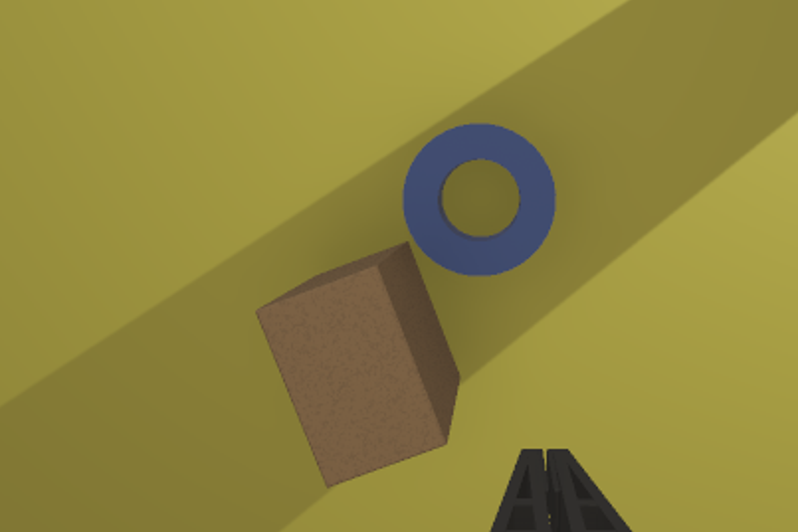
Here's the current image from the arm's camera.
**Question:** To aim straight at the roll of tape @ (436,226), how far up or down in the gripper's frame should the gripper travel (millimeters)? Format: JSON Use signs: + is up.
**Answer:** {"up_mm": 34}

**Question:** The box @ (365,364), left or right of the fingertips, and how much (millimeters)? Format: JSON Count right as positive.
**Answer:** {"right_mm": -51}

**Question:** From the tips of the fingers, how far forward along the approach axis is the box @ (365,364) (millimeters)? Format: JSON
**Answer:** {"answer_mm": 82}

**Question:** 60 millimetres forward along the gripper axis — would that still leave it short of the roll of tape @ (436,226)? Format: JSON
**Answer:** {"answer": true}

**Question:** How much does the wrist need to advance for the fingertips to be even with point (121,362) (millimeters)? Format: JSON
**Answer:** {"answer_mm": 156}

